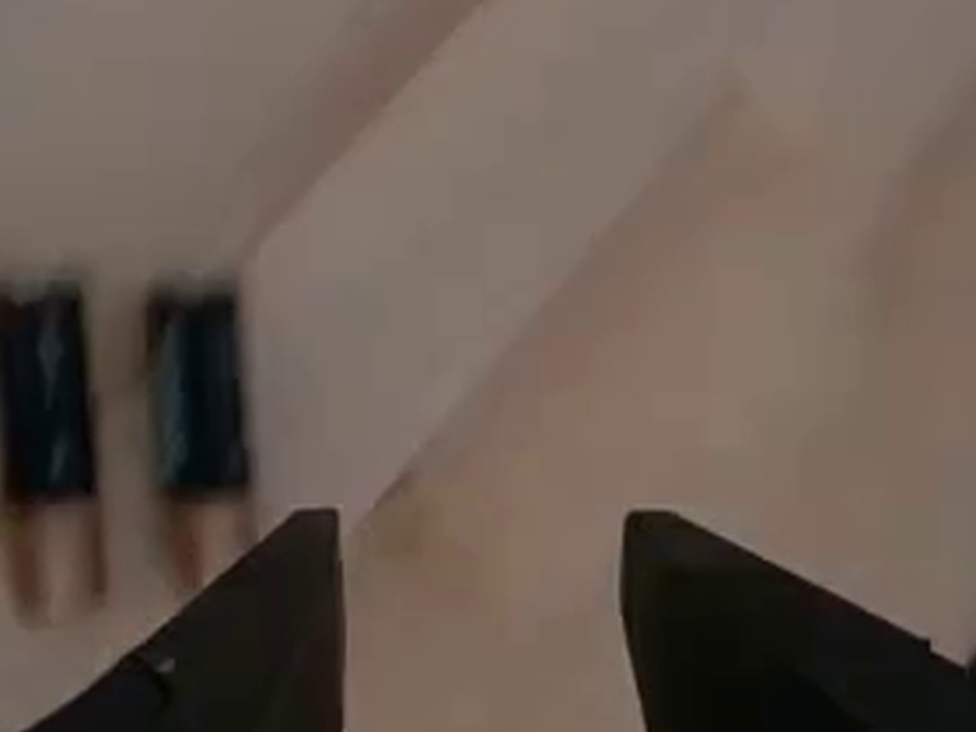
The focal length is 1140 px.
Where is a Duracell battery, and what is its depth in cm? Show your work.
Location: (33, 313)
Endpoints: (0, 453), (97, 444)
Size in the image = √((97 - 0)² + (453 - 444)²) = 97 px
Real size ≈ 1.4 cm
Distance from the camera = focal length · real size / size in the image = 1140 · 1.4 / 97 = 16.5 cm
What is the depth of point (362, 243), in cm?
19.0
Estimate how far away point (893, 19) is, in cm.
23.5
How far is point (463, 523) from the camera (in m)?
0.204
